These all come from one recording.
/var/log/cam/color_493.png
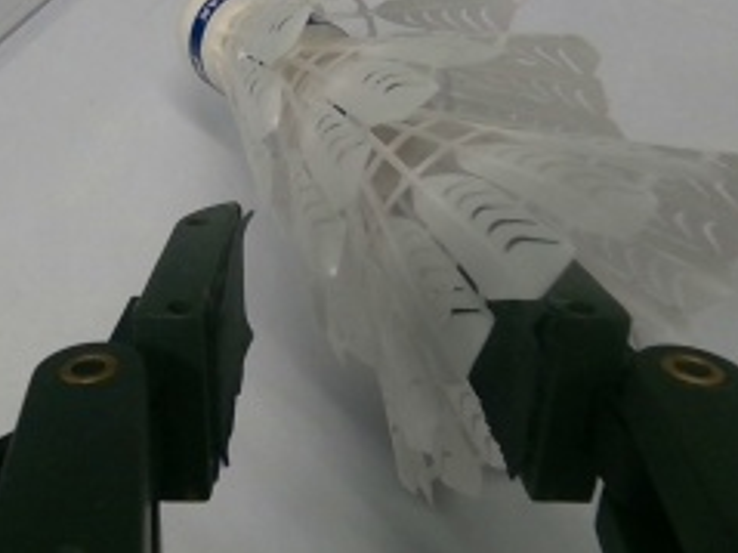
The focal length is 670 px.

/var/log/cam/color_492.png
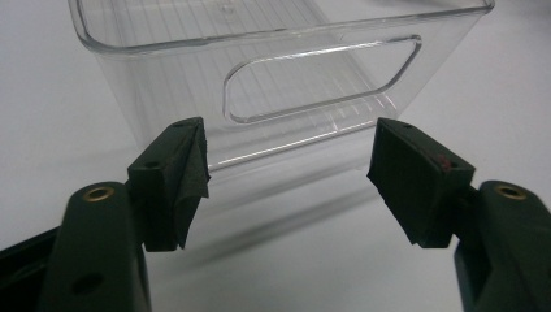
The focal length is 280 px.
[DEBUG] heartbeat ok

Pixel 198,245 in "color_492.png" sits 12.9cm from the camera.
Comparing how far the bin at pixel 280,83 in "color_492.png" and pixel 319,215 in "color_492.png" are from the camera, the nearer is pixel 319,215 in "color_492.png".
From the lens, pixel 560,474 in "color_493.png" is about 7.7cm away.
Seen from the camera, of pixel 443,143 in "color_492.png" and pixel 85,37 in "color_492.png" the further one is pixel 443,143 in "color_492.png".
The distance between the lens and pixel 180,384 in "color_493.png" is 7.2cm.
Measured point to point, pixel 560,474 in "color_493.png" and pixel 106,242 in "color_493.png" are 11.9cm apart.
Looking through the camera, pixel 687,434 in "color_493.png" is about 6.4cm away.
